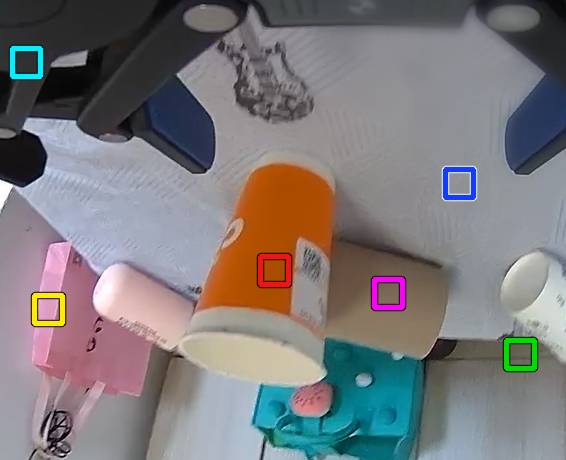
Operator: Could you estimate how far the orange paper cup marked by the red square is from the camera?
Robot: approximately 11.2 inches
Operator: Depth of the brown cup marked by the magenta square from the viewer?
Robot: approximately 14.7 inches
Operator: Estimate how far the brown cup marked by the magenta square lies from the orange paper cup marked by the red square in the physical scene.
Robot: approximately 4.9 inches
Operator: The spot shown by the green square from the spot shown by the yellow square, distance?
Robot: approximately 37.5 inches
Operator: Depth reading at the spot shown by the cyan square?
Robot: approximately 2.8 inches
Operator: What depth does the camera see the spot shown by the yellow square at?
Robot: approximately 37.0 inches
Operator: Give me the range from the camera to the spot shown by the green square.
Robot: approximately 37.3 inches
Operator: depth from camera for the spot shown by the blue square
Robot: approximately 12.8 inches
